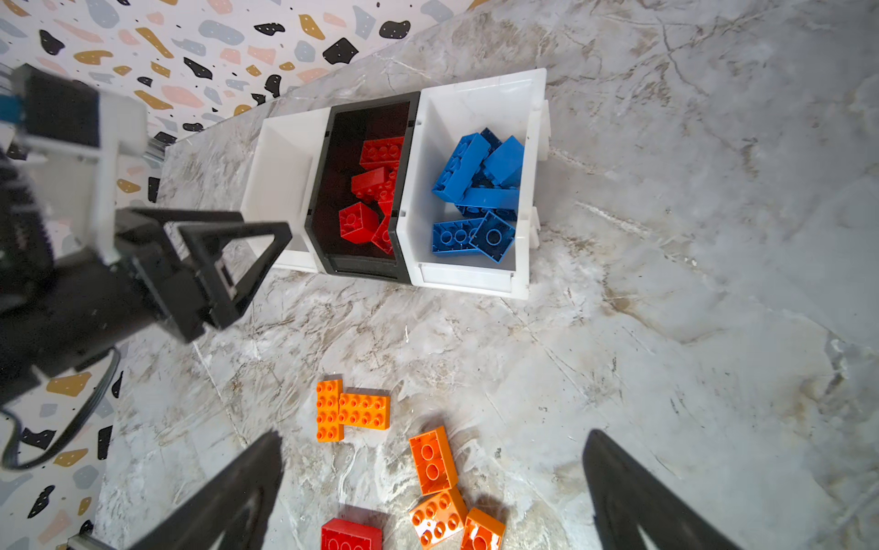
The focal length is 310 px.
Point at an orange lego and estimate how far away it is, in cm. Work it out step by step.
Location: (431, 453)
Edge pixels: (415, 465), (452, 456)
Apparent size = sqrt((452 - 415)^2 + (465 - 456)^2) = 38 px
Real size: about 3.7 cm
Depth = focal length * real size / apparent size = 310 * 3.7 / 38 = 30.2 cm
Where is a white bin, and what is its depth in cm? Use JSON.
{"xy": [501, 104], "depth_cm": 29.4}
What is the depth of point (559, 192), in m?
0.313
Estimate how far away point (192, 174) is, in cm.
62.0
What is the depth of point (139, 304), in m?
0.191
